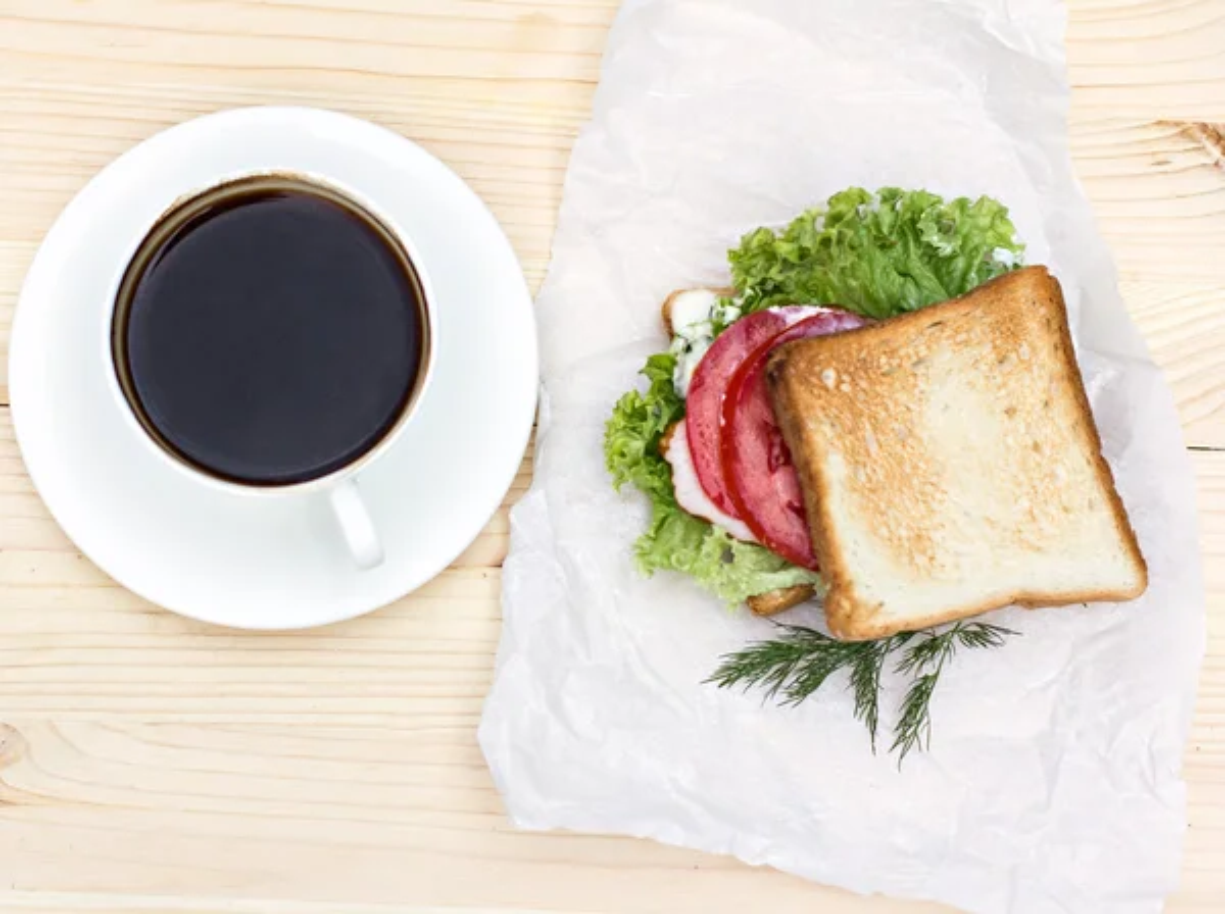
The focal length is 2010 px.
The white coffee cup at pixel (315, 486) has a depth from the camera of 53 cm.
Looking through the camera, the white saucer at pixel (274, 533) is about 57 cm away.
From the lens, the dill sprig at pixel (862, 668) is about 60 cm away.
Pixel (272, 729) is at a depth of 60 cm.
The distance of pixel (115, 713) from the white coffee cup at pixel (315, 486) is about 12 cm.
